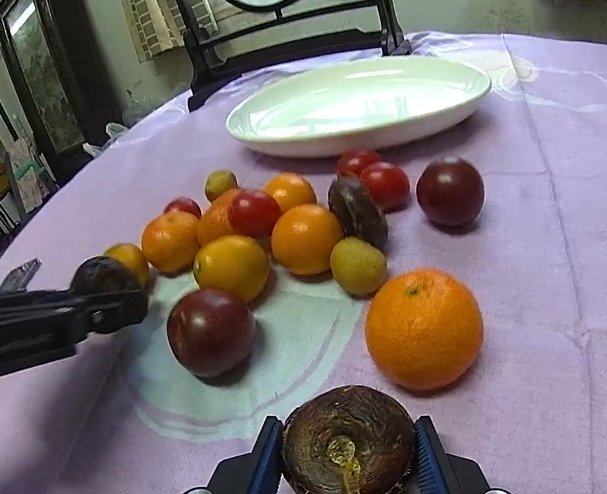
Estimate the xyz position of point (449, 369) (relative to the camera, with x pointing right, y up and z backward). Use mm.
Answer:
(50, -41, -120)

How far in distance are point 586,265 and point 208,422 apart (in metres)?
0.200

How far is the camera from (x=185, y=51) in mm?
1334

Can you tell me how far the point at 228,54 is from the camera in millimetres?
1302

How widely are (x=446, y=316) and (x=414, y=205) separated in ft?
0.405

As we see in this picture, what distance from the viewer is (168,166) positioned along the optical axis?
1.396 ft

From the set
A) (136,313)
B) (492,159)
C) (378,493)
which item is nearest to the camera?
(378,493)

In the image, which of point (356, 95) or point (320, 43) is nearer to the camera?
point (356, 95)

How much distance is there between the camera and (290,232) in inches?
7.72

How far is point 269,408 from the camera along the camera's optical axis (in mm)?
152

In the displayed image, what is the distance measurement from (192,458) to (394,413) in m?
0.096

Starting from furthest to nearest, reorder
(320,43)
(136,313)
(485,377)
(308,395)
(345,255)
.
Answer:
1. (320,43)
2. (136,313)
3. (345,255)
4. (308,395)
5. (485,377)

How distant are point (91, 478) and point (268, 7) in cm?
65.2

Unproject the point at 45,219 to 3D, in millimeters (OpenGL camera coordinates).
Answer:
(-377, 61, -470)

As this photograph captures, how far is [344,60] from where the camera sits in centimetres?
56.8

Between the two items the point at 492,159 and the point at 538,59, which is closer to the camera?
the point at 492,159

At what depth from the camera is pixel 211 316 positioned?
0.157 m

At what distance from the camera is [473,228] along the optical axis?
202 millimetres

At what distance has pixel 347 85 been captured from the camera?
43.9 cm

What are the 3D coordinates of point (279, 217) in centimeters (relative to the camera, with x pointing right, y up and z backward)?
(-1.4, 1.6, -21.4)

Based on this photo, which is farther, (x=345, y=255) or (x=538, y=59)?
(x=538, y=59)

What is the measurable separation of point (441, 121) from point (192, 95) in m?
0.579

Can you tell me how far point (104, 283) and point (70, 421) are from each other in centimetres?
8.5
